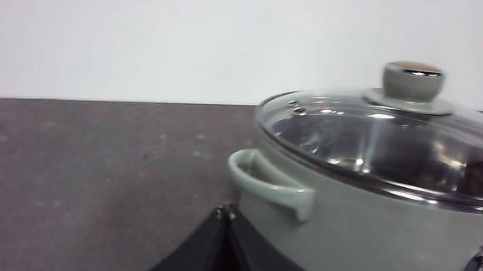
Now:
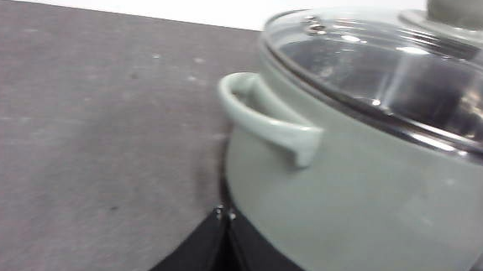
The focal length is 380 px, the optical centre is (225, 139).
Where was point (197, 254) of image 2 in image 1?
on the gripper
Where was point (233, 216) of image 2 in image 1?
on the gripper
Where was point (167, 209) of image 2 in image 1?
out of view
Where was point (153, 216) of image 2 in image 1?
out of view
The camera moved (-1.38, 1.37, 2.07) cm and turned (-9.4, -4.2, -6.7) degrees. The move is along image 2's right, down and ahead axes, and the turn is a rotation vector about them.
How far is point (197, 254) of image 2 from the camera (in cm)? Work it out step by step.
Same point in image 1: it moves with the camera, so can't triangulate
Depth by eye ≈ 9.4 cm
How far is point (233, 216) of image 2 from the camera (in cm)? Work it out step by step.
Same point in image 1: it moves with the camera, so can't triangulate
Depth by eye ≈ 11.8 cm
